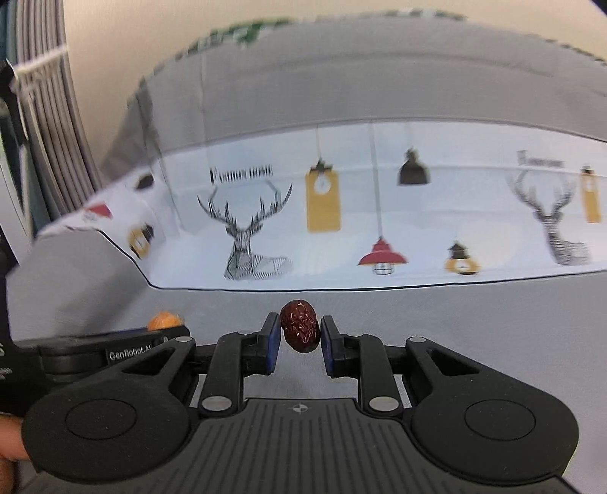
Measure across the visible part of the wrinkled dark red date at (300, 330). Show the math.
Real size ≈ 2.8 cm
Opposite edges: (293, 300), (306, 353)
Apparent size = √((306 - 293)² + (353 - 300)²) = 55 px
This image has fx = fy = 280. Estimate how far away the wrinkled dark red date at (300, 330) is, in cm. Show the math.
Depth = focal length × real size / apparent size = 280 × 2.8 / 55 = 14.3 cm
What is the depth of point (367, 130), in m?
0.468
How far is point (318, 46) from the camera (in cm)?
42.9
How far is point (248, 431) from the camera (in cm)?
4.9
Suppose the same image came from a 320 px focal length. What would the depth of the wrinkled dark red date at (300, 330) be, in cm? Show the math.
Depth = focal length × real size / apparent size = 320 × 2.8 / 55 = 16.3 cm
